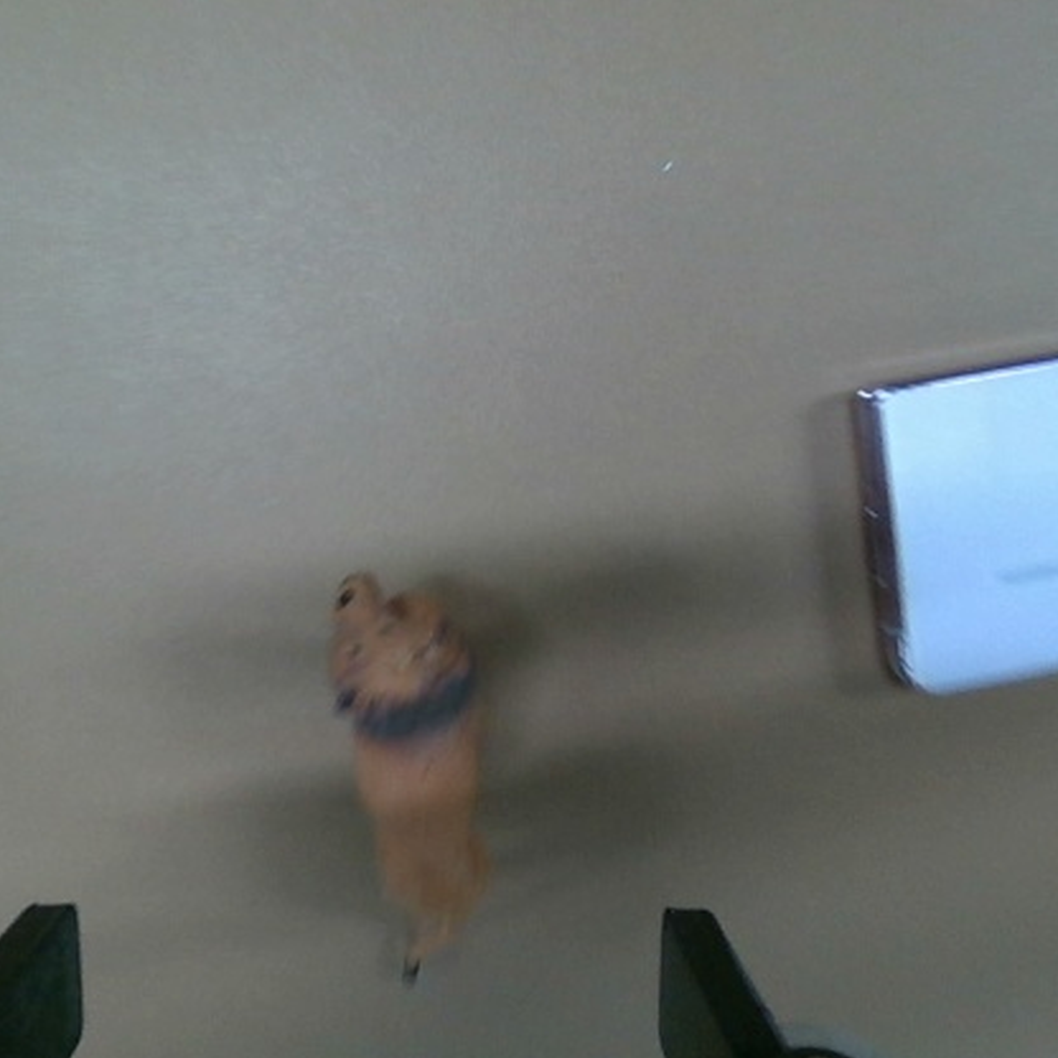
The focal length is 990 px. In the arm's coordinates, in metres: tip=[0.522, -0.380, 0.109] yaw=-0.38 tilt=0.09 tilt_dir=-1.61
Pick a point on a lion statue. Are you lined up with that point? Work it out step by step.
Lion statue: pixel (415, 766)
Spot straight below the gripper: (382, 777)
Gap right in the image ≈ 0.008 m
Gap up in the image ≈ 0.003 m
Image right, in the arm's axes = (cos(yaw), sin(yaw)) = (cos(-0.38), sin(-0.38)) = (0.929, -0.371)
Image up, in the arm's axes = (-sin(yaw), cos(yaw)) = (0.371, 0.929)
Move = gap right · image right + gap up · image up = 0.008 · (0.929, -0.371) + 0.003 · (0.371, 0.929) = (0.009, 0.000) m
Goal = tip + move = (0.522, -0.380) + (0.009, 0.000) = (0.531, -0.380) m
Distance to move = √(0.009² + 0.000²) = 0.009 m
Lined up (within 0.02 m)? 0.009 < 0.02, so yes
